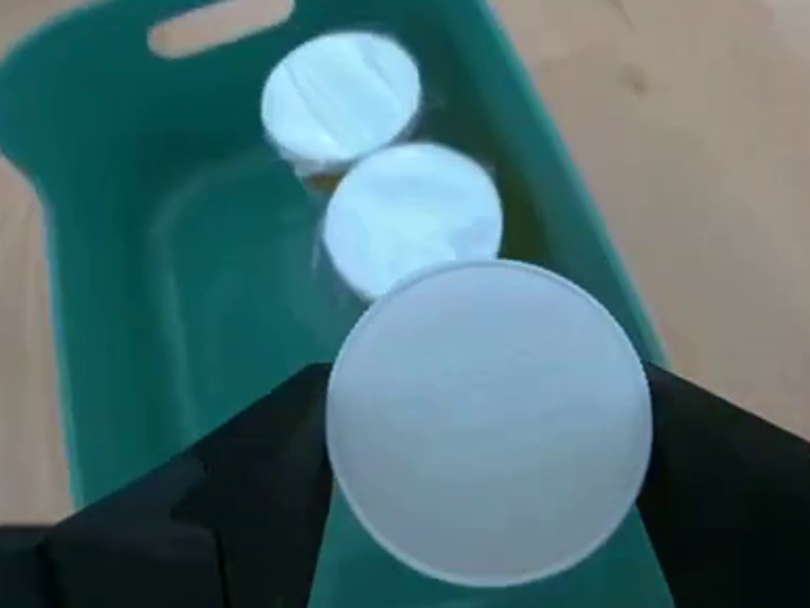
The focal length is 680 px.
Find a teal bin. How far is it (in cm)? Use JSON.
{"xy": [202, 311], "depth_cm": 23.9}
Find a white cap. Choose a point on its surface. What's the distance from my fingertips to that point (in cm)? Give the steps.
Where the fingertips would meet: at (474, 386), depth ≈ 10.9 cm
White cap: at (492, 405), depth ≈ 9.0 cm
Forward = object depth - fingertip depth = 9.0 - 10.9 = -1.9 cm
Right of the fingertips ≈ 0.1 cm
Down from the fingertips ≈ -0.1 cm
Total distance = √(forward² + right² + down²) = √((-1.9)² + 0.1² + (-0.1)²) = 1.9 cm
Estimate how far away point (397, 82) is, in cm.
18.4
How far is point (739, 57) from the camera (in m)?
0.256
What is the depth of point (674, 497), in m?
0.086
